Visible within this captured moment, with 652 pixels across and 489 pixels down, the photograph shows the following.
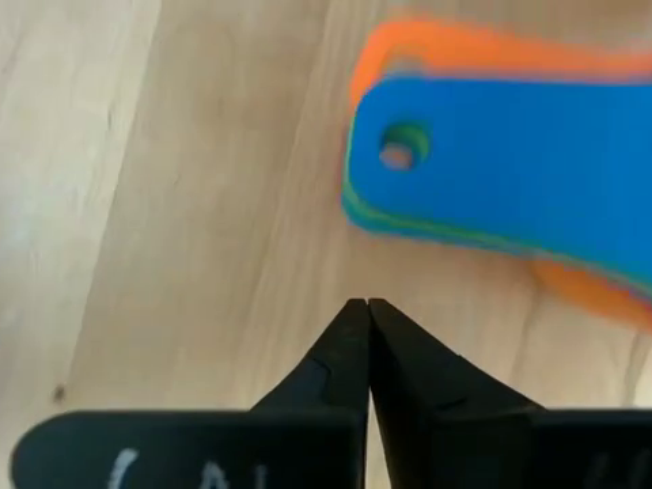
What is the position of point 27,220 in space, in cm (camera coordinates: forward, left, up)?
(12.2, 8.3, 0.7)

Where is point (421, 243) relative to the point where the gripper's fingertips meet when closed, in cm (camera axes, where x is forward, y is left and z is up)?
(3.4, -2.0, 2.0)

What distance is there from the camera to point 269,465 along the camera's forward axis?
0.118ft

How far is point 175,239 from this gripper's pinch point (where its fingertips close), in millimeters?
62

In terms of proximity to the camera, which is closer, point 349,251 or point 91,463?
point 91,463

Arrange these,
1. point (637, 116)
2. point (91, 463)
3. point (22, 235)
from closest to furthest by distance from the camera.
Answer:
1. point (91, 463)
2. point (637, 116)
3. point (22, 235)

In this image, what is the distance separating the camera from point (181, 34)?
128mm

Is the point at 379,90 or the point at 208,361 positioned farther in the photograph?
the point at 208,361

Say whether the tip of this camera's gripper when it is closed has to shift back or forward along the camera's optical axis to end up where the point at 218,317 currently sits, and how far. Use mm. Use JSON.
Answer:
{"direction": "forward", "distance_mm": 23}

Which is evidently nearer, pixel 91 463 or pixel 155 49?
pixel 91 463

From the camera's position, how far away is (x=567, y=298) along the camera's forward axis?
15.4 cm

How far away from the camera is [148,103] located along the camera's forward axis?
127mm

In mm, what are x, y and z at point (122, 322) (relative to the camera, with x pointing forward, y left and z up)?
(127, 59, -23)

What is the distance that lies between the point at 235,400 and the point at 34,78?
108 mm

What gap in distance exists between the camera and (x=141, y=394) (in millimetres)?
129

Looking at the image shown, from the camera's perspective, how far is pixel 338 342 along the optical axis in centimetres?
8.0

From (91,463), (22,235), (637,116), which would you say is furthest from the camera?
(22,235)

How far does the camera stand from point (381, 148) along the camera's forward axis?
92 mm

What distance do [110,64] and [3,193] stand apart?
0.046m

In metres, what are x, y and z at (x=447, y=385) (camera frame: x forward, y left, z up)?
(0.064, -0.018, -0.021)

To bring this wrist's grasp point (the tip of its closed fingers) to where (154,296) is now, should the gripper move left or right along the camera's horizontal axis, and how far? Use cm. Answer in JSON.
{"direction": "left", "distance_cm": 6.1}

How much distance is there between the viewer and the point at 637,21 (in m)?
0.156

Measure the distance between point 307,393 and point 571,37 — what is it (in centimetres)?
15.6

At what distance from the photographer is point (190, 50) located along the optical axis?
0.129 metres

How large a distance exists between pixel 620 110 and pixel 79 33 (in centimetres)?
13.6

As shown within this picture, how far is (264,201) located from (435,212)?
6.1cm

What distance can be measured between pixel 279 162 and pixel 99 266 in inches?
2.36
